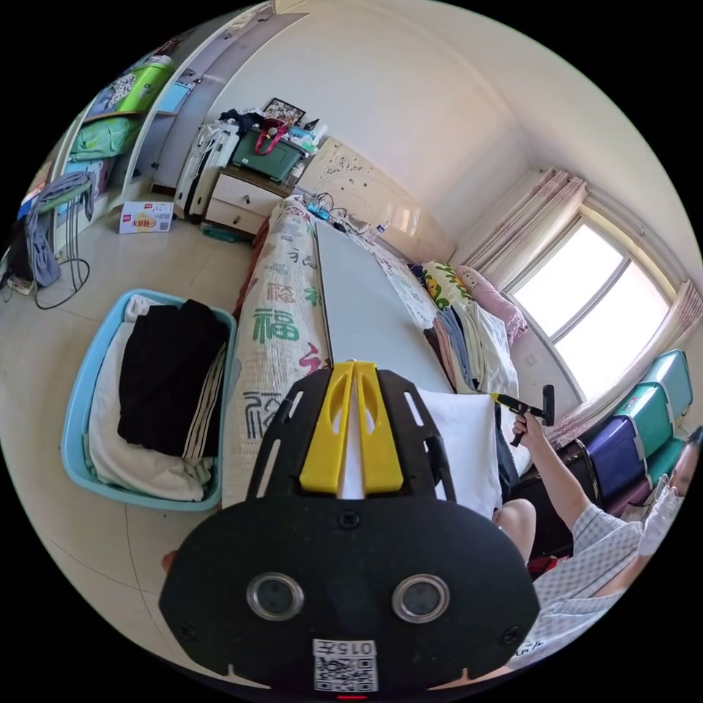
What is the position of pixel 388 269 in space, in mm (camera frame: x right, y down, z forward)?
(278, -737, 1600)

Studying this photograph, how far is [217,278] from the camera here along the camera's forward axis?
116.4 cm

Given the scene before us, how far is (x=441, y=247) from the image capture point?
2.681m

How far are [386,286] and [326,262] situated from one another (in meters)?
0.440

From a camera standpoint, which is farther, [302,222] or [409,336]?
[302,222]

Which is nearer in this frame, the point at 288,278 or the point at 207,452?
the point at 207,452

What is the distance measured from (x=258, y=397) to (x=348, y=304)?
18.24 inches

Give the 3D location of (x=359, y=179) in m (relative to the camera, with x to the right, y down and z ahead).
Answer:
(0.054, -1.958, 1.732)

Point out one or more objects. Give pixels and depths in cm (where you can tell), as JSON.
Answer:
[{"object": "glossy beige tiled floor", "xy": [168, 256]}, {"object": "long bed", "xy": [282, 322], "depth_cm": 47.5}, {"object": "flat grey board", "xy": [359, 300], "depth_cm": 77.4}, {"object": "wide window", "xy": [593, 293]}]

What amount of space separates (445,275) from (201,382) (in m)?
2.282

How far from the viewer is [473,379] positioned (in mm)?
814

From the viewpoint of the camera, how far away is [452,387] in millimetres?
835

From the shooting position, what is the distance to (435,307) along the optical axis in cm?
178.0

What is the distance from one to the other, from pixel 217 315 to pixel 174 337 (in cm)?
20.7

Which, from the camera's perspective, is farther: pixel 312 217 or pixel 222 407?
pixel 312 217

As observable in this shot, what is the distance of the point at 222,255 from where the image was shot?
51.70 inches

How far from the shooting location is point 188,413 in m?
0.412

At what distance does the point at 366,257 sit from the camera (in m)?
1.369
